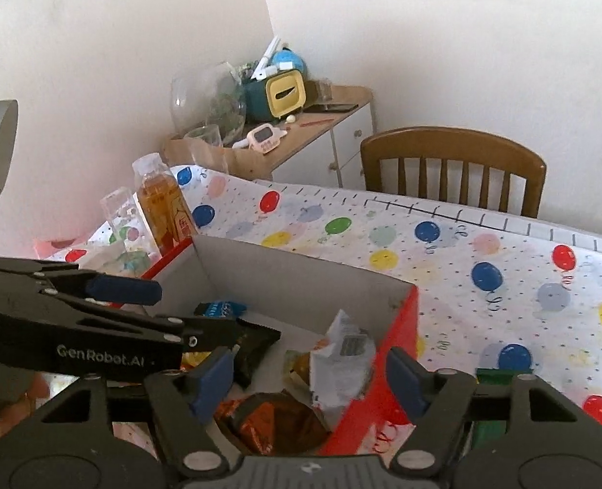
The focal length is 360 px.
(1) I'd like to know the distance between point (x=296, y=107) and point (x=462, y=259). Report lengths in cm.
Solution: 78.9 centimetres
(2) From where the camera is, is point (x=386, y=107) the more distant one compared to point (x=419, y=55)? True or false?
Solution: true
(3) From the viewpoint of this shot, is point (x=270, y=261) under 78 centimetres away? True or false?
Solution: true
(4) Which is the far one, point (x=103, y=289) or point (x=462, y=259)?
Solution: point (x=462, y=259)
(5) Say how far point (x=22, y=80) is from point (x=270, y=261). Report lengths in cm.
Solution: 69.5 centimetres
